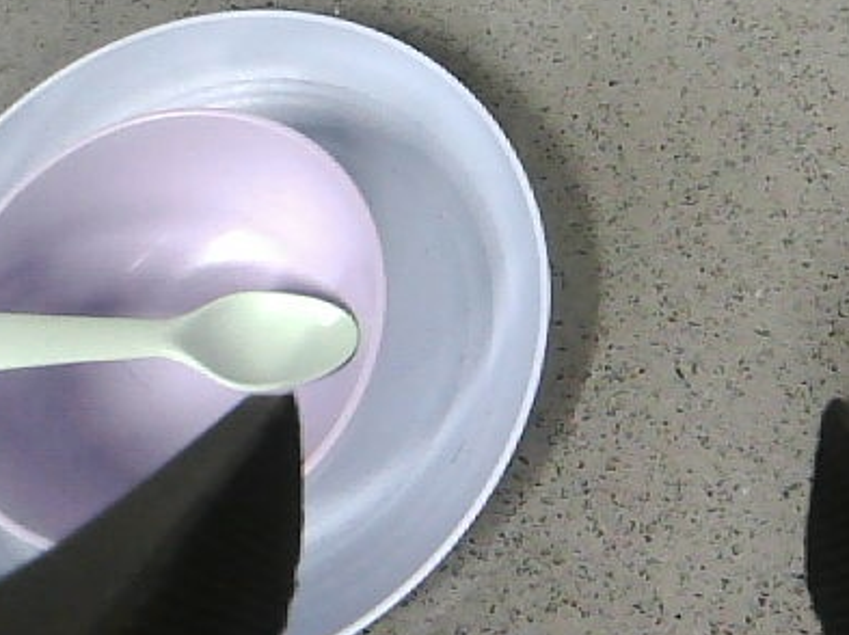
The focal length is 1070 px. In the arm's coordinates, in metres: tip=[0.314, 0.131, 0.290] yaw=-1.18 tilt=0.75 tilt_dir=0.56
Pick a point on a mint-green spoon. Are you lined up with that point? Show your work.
Mint-green spoon: pixel (253, 340)
Spot straight below the gripper: (656, 570)
Gap right in the image ≈ -0.124 m
Gap up in the image ≈ 0.066 m
Image right, in the arm's axes = (cos(yaw), sin(yaw)) = (cos(-1.18), sin(-1.18)) = (0.381, -0.925)
Image up, in the arm's axes = (-sin(yaw), cos(yaw)) = (0.925, 0.381)
Move = gap right * image right + gap up * image up = -0.124 * (0.381, -0.925) + 0.066 * (0.925, 0.381) = (0.014, 0.140) m
Target = tip + move = (0.314, 0.131) + (0.014, 0.140) = (0.328, 0.271) m
Distance to move = sqrt(0.014^2 + 0.140^2) = 0.141 m
Lined up (within 0.02 m)? 0.141 >= 0.02, so no
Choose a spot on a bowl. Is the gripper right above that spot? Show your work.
Bowl: pixel (171, 210)
Spot straight below the gripper: (656, 570)
Gap right in the image ≈ -0.158 m
Gap up in the image ≈ 0.110 m
Image right, in the arm's axes = (cos(yaw), sin(yaw)) = (cos(-1.18), sin(-1.18)) = (0.381, -0.925)
Image up, in the arm's axes = (-sin(yaw), cos(yaw)) = (0.925, 0.381)
Move = gap right * image right + gap up * image up = -0.158 * (0.381, -0.925) + 0.110 * (0.925, 0.381) = (0.042, 0.188) m
Target = tip + move = (0.314, 0.131) + (0.042, 0.188) = (0.356, 0.319) m
Distance to move = sqrt(0.042^2 + 0.188^2) = 0.193 m
Lined up (within 0.02 m)? 0.193 >= 0.02, so no
